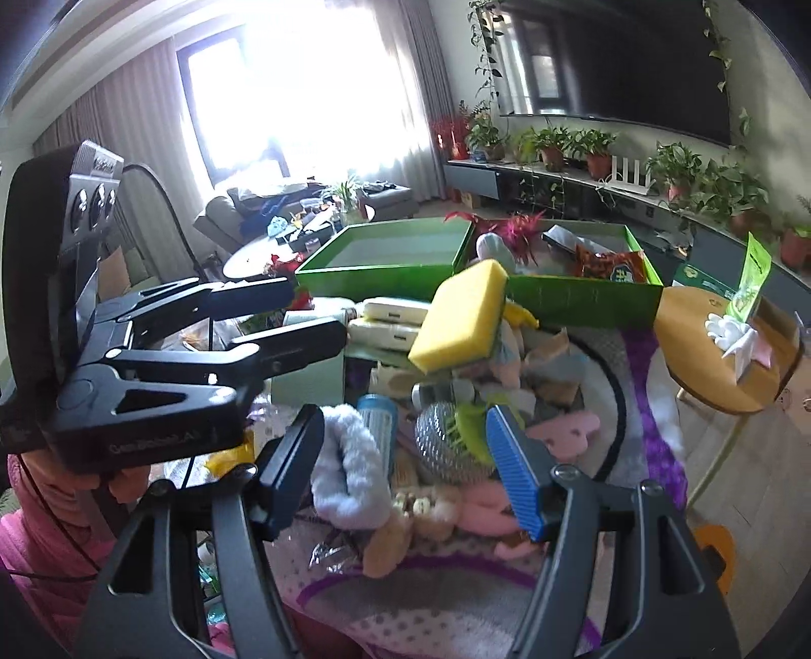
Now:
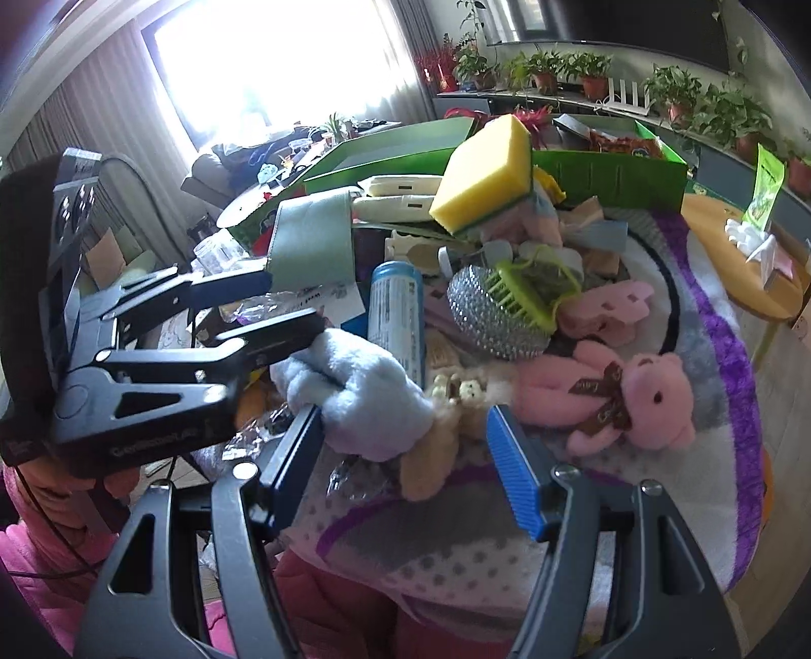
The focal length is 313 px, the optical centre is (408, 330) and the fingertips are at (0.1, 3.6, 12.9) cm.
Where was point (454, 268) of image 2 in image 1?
[425, 401]
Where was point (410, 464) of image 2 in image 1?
[371, 554]
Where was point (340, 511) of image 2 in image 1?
[318, 576]
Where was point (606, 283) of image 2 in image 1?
[558, 413]
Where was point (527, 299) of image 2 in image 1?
[475, 442]
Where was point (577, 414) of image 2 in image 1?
[504, 529]
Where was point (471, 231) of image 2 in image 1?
[442, 372]
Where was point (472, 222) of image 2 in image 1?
[443, 368]
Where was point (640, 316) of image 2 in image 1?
[577, 451]
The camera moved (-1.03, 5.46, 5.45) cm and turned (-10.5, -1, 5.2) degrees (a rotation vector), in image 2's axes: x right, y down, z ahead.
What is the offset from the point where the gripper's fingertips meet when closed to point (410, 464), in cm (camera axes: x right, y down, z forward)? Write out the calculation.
Match in image 1: (371, 554)
Lens distortion: too large to triangulate
Depth by eye ~ 14.1 cm
Right of the camera ~ 0.1 cm
Down from the camera ~ 6.5 cm
Offset = (right, down, depth) - fingertips = (0.1, 6.5, 14.1) - (0.1, 3.6, 12.9) = (0.0, 2.9, 1.2) cm
Would the fingertips close on that exact spot? no
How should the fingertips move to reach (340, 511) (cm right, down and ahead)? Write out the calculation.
Match in image 1: (318, 576)
Lens distortion: too large to triangulate
Depth by eye ~ 16.9 cm
Right of the camera ~ -4.2 cm
Down from the camera ~ 11.3 cm
Offset = (right, down, depth) - fingertips = (-4.2, 11.3, 16.9) - (0.1, 3.6, 12.9) = (-4.3, 7.7, 4.0) cm
Would the fingertips close on that exact spot? no
